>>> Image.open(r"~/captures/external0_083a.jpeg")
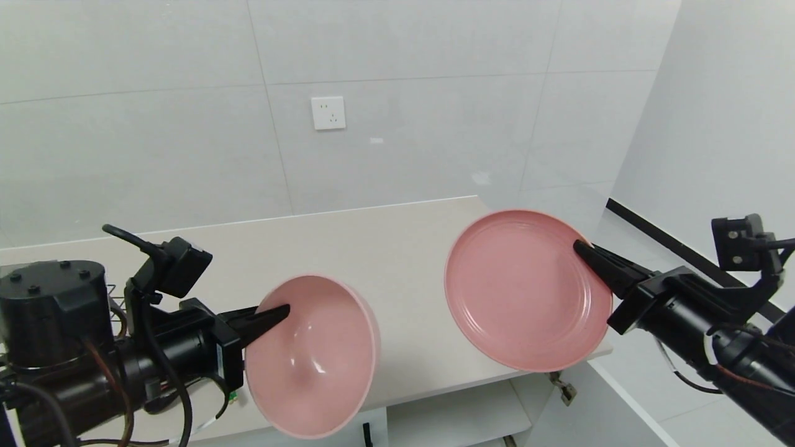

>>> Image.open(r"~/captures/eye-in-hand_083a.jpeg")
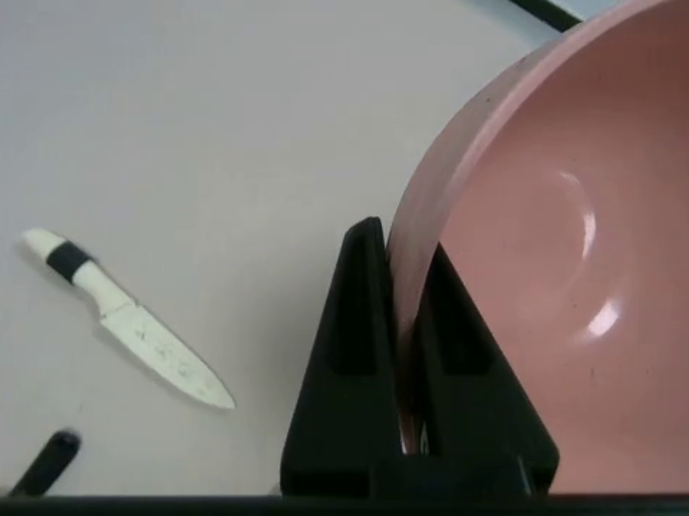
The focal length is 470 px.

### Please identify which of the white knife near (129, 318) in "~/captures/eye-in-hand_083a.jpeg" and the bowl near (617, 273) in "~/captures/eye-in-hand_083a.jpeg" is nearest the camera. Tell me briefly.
Looks like the bowl.

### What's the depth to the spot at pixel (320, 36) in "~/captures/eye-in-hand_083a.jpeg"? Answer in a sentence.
It's roughly 0.560 metres from the lens.

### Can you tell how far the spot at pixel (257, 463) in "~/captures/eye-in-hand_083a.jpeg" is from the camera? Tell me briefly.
0.309 metres.

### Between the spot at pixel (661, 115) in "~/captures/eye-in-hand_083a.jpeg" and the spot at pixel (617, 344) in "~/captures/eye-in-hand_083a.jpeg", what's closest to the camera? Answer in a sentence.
It's the spot at pixel (661, 115) in "~/captures/eye-in-hand_083a.jpeg".

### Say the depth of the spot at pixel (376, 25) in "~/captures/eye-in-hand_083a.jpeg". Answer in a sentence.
The camera is 0.588 metres from the spot at pixel (376, 25) in "~/captures/eye-in-hand_083a.jpeg".

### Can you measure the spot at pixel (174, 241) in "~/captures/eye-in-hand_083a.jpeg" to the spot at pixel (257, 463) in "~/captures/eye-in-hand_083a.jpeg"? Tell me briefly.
0.188 metres

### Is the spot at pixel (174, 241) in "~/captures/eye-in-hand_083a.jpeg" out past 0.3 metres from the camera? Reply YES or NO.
YES

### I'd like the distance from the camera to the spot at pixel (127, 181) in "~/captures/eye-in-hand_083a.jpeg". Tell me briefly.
Close to 0.413 metres.

